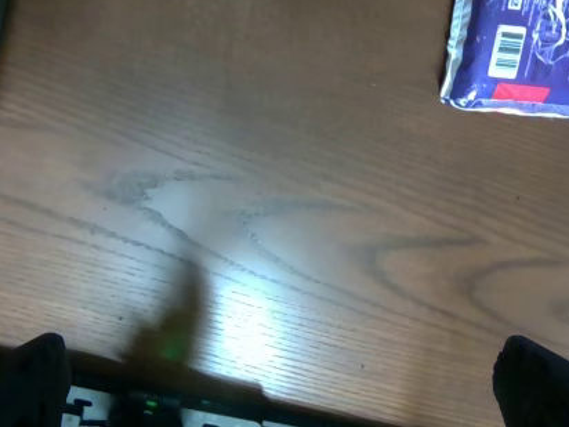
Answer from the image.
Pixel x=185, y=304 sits 0.388 m from the camera.
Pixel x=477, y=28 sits 0.309 m from the camera.
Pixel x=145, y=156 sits 0.350 m from the camera.
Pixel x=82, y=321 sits 0.385 m from the camera.
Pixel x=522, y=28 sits 0.300 m from the camera.
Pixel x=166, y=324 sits 0.392 m from the camera.
